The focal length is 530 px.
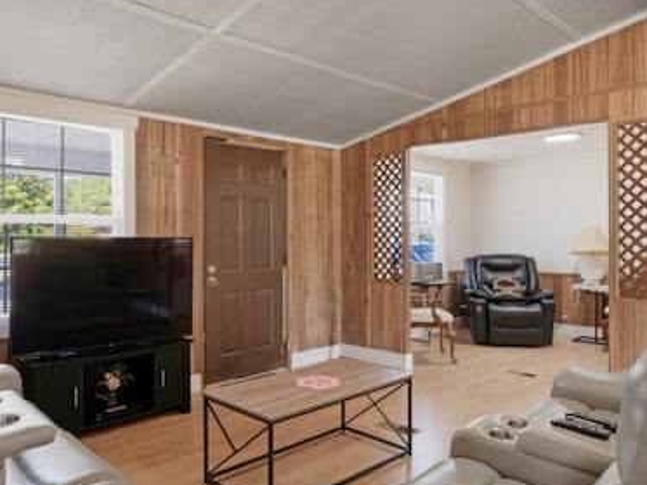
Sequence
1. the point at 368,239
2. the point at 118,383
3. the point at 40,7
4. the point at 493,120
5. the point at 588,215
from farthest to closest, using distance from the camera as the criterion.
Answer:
the point at 588,215 > the point at 368,239 > the point at 493,120 > the point at 118,383 > the point at 40,7

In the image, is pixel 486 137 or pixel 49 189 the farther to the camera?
pixel 486 137

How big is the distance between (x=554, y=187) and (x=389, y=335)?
12.2 feet

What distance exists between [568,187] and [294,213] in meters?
4.18

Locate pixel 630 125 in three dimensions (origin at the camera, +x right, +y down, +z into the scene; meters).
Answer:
(2.21, -0.85, 3.89)

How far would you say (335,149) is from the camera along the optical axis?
550 cm

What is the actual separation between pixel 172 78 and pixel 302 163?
1866mm

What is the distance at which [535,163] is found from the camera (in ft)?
24.8

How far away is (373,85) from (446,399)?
256 cm

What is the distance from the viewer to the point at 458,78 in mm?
4326

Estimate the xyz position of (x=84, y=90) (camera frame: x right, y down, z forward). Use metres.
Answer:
(-1.63, -1.03, 3.50)

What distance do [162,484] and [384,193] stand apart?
11.3ft

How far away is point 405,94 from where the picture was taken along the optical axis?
4474 mm

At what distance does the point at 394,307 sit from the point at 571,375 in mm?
2692

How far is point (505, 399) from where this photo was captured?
4202 mm

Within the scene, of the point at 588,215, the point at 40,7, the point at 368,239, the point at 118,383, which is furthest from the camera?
the point at 588,215

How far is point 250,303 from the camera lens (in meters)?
4.80

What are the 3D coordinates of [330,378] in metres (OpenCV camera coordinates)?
(0.04, 0.78, 3.01)

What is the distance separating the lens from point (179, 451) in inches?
123

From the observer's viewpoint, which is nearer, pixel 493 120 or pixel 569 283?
pixel 493 120

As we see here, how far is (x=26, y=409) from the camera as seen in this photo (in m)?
1.73

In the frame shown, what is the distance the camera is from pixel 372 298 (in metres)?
5.35

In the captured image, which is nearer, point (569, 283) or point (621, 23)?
point (621, 23)
